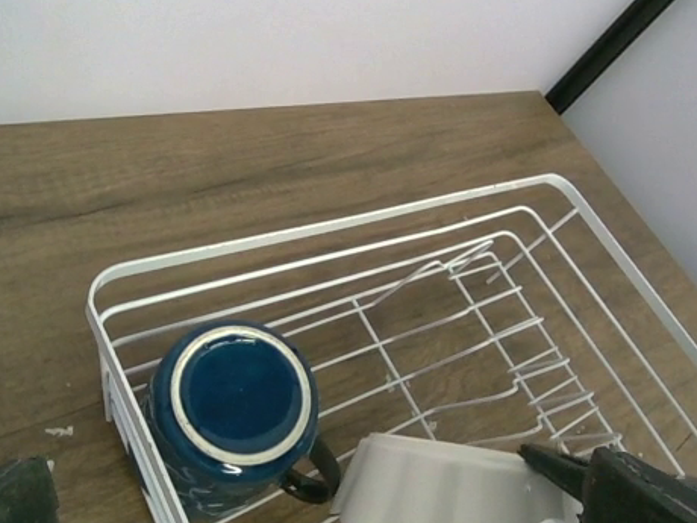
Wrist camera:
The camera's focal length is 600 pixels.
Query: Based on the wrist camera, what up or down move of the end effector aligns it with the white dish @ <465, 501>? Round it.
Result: 13 cm down.
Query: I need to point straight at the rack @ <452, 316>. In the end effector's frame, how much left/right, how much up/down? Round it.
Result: 12 cm to the right and 18 cm down.
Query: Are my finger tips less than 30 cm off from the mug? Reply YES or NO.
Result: YES.
